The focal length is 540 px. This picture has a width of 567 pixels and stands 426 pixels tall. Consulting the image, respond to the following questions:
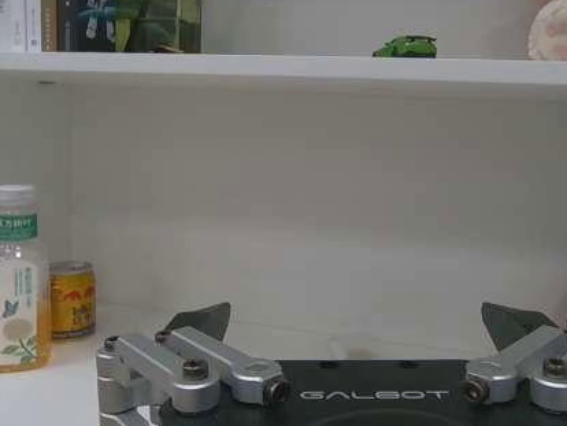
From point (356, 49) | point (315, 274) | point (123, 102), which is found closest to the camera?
point (356, 49)

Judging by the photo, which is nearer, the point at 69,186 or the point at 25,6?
the point at 25,6

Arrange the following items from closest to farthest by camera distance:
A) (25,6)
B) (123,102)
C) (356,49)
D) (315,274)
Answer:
(25,6)
(356,49)
(315,274)
(123,102)

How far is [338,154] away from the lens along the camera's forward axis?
0.706m

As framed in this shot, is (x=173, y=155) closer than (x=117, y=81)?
No

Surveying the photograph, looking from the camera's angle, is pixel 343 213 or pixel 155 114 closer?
pixel 343 213

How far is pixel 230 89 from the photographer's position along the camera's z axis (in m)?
0.703

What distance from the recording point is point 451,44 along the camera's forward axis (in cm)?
64.0

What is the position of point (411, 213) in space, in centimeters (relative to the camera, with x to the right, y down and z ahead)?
(16.6, 0.0, 68.8)

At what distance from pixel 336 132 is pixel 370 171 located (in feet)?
0.226

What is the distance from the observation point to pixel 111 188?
824mm

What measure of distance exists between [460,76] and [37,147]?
0.599 meters

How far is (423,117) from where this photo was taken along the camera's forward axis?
0.663 meters

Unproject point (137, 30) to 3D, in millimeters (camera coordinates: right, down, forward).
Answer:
(-170, -214, 636)

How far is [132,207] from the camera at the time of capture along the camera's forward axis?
818 millimetres

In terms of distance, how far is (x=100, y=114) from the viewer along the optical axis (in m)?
0.809

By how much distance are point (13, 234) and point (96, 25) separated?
249mm

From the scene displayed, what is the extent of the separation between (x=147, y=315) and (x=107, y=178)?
0.211 metres

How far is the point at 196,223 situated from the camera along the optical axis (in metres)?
0.789

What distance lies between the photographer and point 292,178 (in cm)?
73.1

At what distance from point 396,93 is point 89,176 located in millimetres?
480

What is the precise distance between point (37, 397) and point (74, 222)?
0.336m

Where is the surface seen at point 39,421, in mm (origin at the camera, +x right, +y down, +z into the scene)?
(-229, 195, 533)
